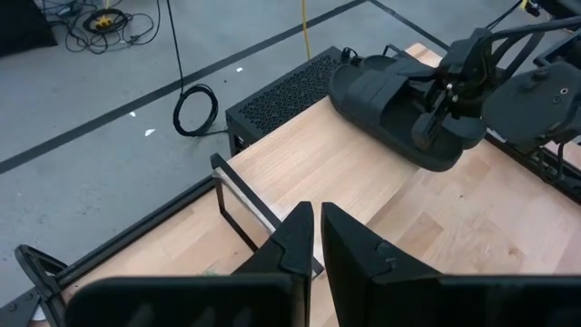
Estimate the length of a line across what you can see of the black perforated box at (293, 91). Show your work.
True size: about 54.9 cm
Endpoints: (228, 133), (340, 63)
Size in pixels = sqrt((340 - 228)^2 + (133 - 63)^2) = 132 px
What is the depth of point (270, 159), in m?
0.432
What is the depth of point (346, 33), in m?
2.375
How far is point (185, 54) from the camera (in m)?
2.032
